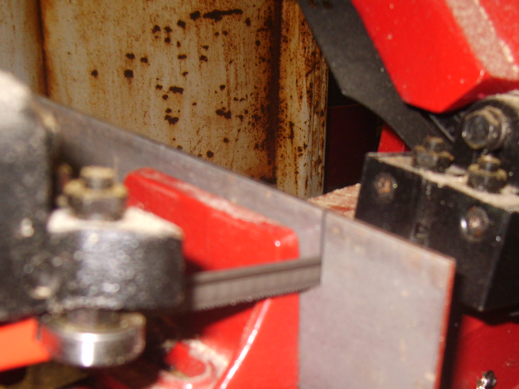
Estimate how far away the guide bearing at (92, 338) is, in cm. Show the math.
Edge pixels: (40, 338), (145, 338)
Actual span ≈ 2.8 cm
Span in the image = 145 − 40 = 105 px
Focal length ≈ 860 px
Distance = focal length × actual span / span in the image = 860 × 2.8 / 105 = 22.9 cm
